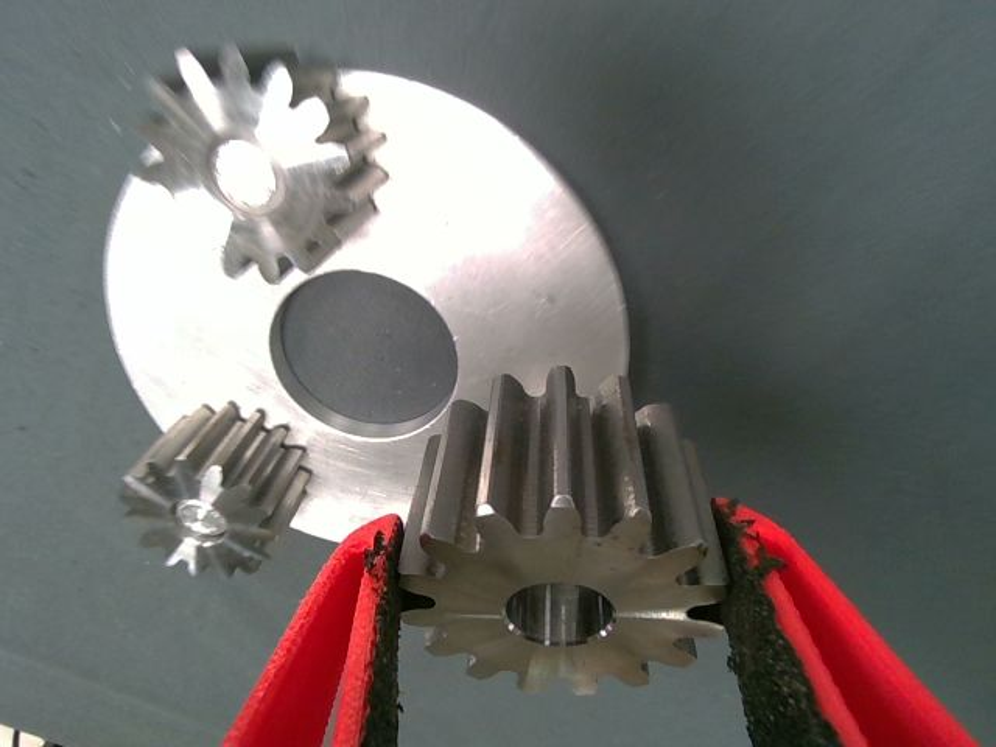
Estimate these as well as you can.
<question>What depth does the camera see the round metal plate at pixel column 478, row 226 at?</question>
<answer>approx. 14.4 cm</answer>
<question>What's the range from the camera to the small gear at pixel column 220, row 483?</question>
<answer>approx. 15.5 cm</answer>
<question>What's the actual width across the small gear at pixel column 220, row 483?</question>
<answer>approx. 4.0 cm</answer>
